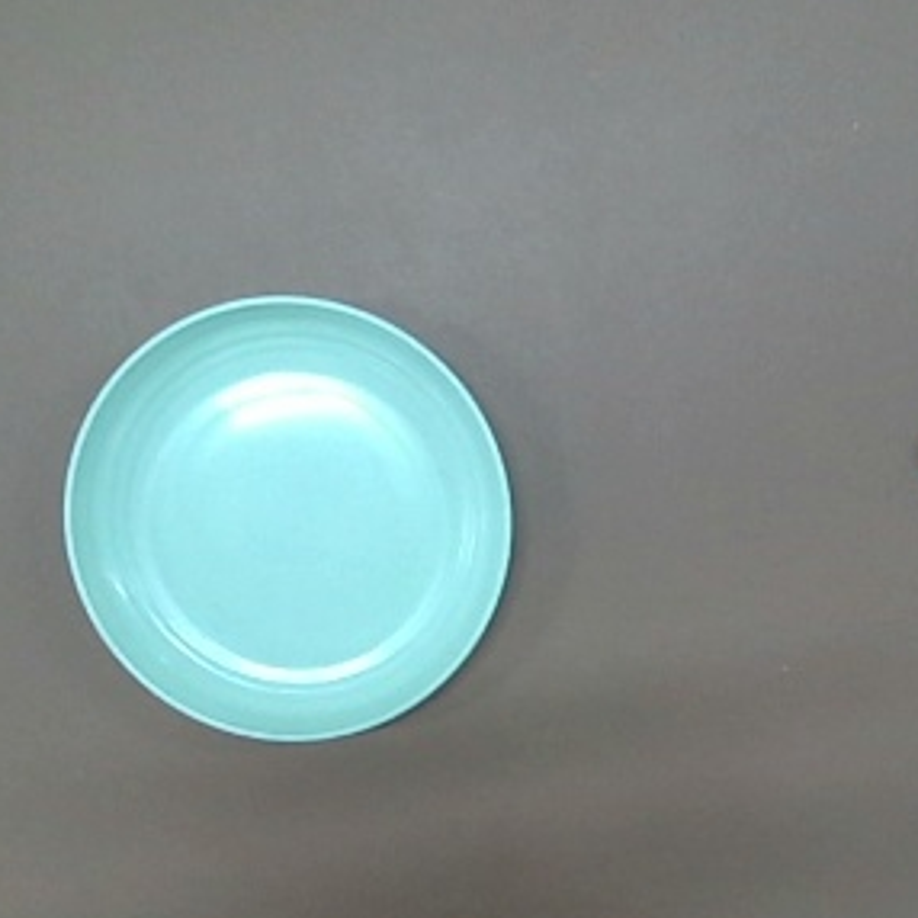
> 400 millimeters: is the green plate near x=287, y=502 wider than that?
no
